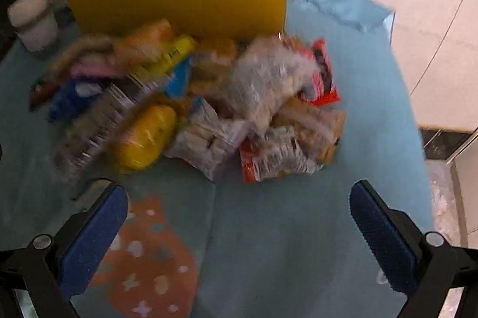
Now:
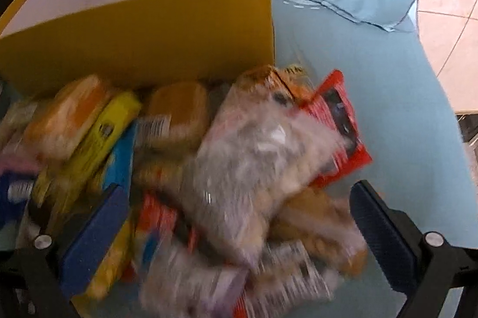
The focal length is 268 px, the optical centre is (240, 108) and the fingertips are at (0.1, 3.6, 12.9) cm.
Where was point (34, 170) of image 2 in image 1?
[110, 74]
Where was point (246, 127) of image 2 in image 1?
[266, 53]
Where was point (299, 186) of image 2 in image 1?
[292, 91]
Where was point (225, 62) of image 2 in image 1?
[250, 28]
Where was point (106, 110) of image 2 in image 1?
[175, 41]
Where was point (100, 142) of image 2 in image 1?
[168, 59]
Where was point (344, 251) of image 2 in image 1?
[319, 138]
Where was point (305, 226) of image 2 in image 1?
[294, 118]
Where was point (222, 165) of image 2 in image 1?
[251, 68]
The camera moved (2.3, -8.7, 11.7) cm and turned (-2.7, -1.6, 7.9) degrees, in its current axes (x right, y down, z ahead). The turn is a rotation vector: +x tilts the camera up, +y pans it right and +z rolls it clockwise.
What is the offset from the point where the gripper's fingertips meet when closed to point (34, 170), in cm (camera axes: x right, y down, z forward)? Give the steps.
In image 1: (110, 74)
Lens distortion: too large to triangulate
Depth by eye ≈ 17.8 cm
Right of the camera ≈ -17.9 cm
Down from the camera ≈ 5.4 cm
From the fingertips = (right, down, depth) − fingertips = (-17.9, 5.4, 17.8) − (0.1, 3.6, 12.9) = (-18.0, 1.8, 4.9) cm
Would the fingertips close on that exact spot? no
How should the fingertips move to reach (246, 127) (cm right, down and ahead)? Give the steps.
In image 1: (266, 53)
Lens distortion: small
With the camera's turn undone = (266, 53) rotated by (2.7, 1.6, -7.9) degrees = (265, 36)
Parallax in y = 36 − 127 = -91 px
Pixels from centre = 36 − 108 = -72 px
Depth = (focal length × move down − pixels from centre × move ahead) / parallax = (268 × (-8.7) − (-72) × 11.7) / (-91) = (-2331.6 − (-842.4)) / (-91) = -1489.2 / (-91) = 16.4 cm
Right of the camera = (x − centre x) × depth / focal length = (246 − 240) × 16.4 / 268 = 0.4 cm
Down from the camera = (y − centre y) × depth / focal length = (127 − 108) × 16.4 / 268 = 1.2 cm
From the fingertips = (right, down, depth) − fingertips = (0.4, 1.2, 16.4) − (0.1, 3.6, 12.9) = (0.3, -2.4, 3.5) cm
Would the fingertips close on that exact spot? no
